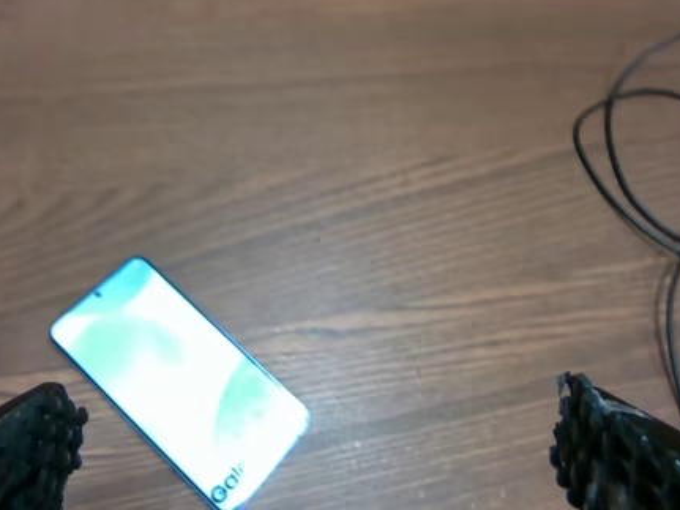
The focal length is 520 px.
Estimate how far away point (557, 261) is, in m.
0.411
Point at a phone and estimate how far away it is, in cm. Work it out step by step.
Pixel: (205, 405)
Edges: (87, 297), (273, 470)
Size in the image = √((273 - 87)² + (470 - 297)²) = 254 px
Physical size ≈ 15.7 cm
Depth = focal length · physical size / size in the image = 520 · 15.7 / 254 = 32.1 cm
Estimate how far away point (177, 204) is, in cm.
37.3
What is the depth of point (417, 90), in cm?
46.5
